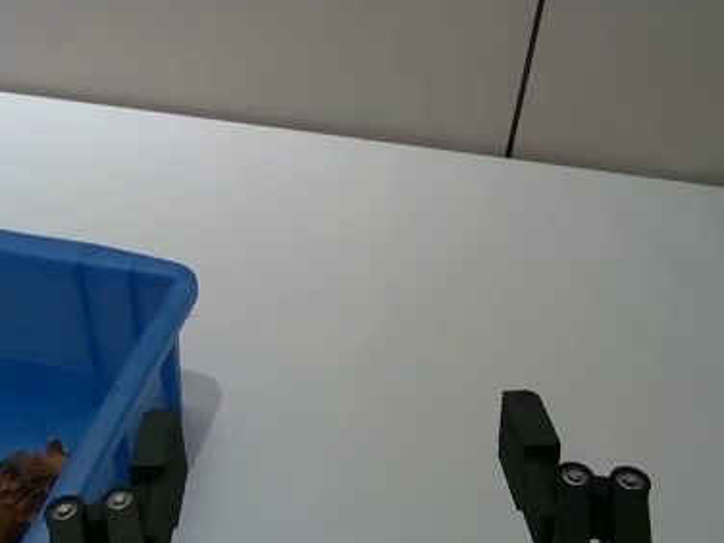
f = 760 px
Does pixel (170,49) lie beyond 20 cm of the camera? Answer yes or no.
Yes.
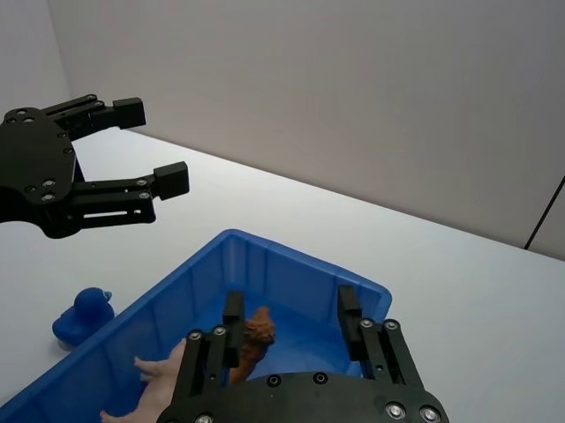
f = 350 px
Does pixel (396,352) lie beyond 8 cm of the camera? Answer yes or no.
Yes.
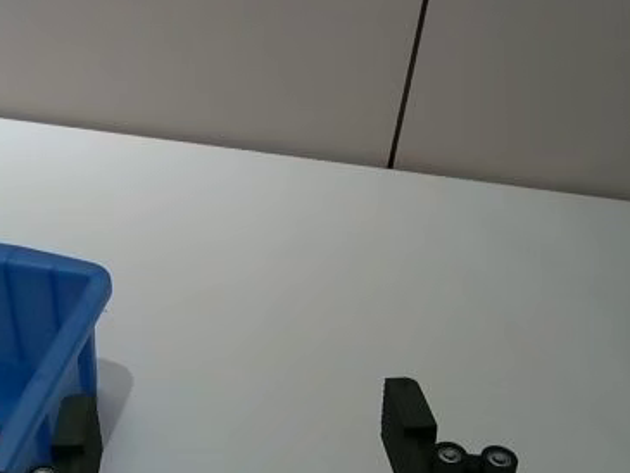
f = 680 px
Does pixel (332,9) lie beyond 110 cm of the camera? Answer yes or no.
No.
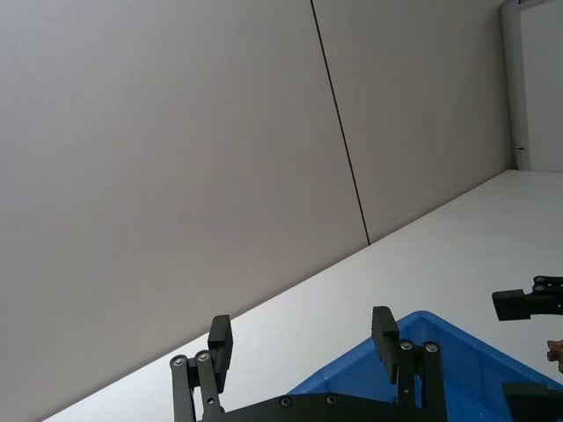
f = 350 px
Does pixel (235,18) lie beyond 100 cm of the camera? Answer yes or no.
No.
